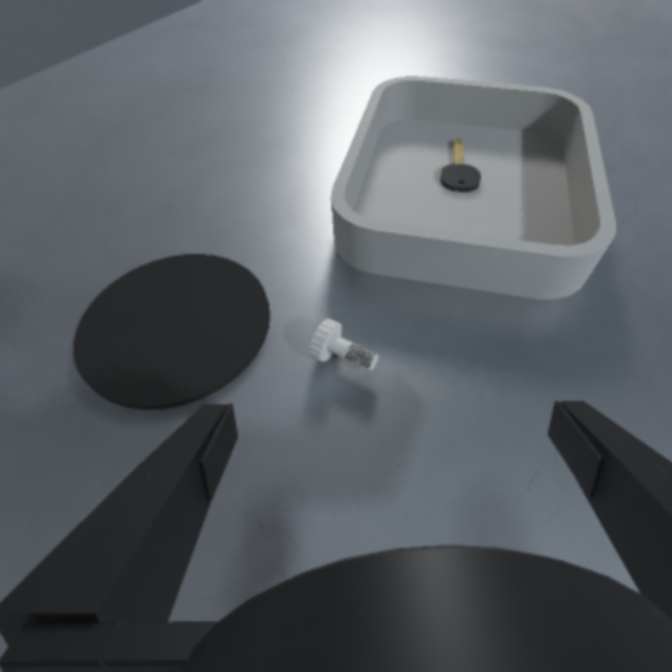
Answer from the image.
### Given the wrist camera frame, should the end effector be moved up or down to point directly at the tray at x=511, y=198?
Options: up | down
up

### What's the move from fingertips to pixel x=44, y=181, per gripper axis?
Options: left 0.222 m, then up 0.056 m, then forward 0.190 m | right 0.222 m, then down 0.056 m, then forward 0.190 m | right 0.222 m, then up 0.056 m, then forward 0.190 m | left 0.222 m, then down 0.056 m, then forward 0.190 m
left 0.222 m, then up 0.056 m, then forward 0.190 m

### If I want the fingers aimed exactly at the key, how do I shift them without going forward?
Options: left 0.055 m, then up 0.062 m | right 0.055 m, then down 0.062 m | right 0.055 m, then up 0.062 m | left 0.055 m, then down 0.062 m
right 0.055 m, then up 0.062 m

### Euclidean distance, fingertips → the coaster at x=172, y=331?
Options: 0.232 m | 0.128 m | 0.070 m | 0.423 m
0.128 m

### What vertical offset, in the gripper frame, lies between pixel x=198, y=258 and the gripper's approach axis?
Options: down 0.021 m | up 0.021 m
up 0.021 m

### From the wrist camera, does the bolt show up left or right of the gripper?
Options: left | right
left

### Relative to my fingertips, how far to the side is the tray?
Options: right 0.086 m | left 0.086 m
right 0.086 m

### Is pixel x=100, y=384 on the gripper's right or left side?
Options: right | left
left

